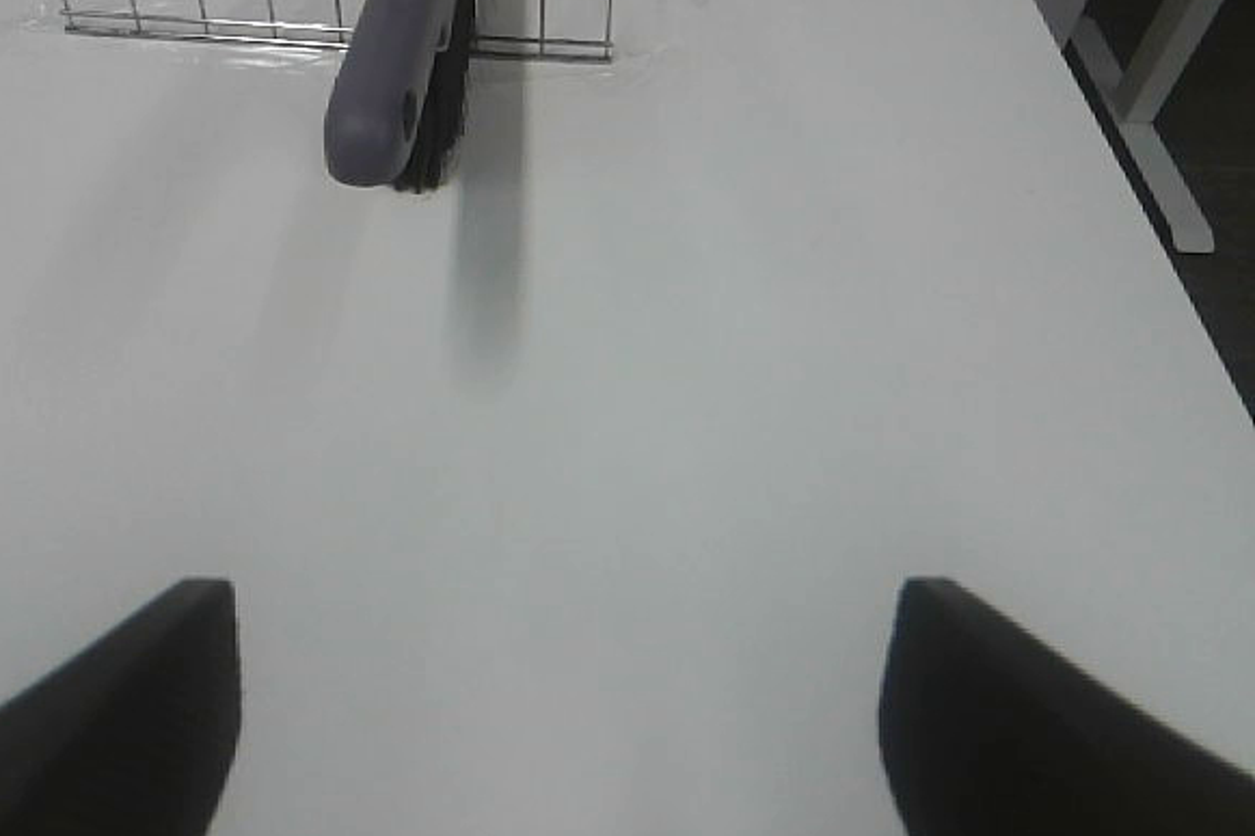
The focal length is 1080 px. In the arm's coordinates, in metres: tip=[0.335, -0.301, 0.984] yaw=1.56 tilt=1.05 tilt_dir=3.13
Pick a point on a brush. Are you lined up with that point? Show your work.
Brush: at (400, 48)
Going straight down, the gripper lands: below the picture
Gap right in the picture ≈ -0.049 m
Gap up in the picture ≈ 0.258 m
Picture right, in the arm's axes = (cos(yaw), sin(yaw)) = (cos(1.56), sin(1.56)) = (0.011, 1.000)
Picture up, in the arm's axes = (-sin(yaw), cos(yaw)) = (-1.000, 0.011)
Move = gap right × picture right + gap up × picture up = -0.049 × (0.011, 1.000) + 0.258 × (-1.000, 0.011) = (-0.259, -0.046) m
Target = tip + move = (0.335, -0.301) + (-0.259, -0.046) = (0.076, -0.347) m
Distance to move = √((-0.259)² + (-0.046)²) = 0.263 m
Lined up (within 0.02 m)? 0.263 ≥ 0.02, so no
